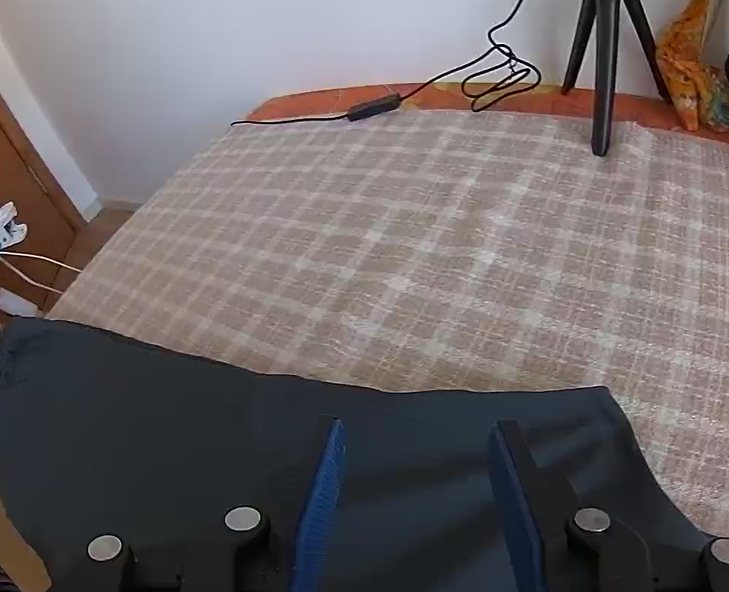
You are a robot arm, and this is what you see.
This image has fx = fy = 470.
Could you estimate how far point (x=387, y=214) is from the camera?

It's roughly 0.380 m from the lens.

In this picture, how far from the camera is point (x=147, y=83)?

The camera is 0.853 m from point (x=147, y=83).

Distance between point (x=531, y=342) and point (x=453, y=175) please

Around 0.186 m.

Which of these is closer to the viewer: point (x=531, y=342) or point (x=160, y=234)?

Point (x=531, y=342) is in front.

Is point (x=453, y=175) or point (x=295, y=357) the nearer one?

That's point (x=295, y=357).

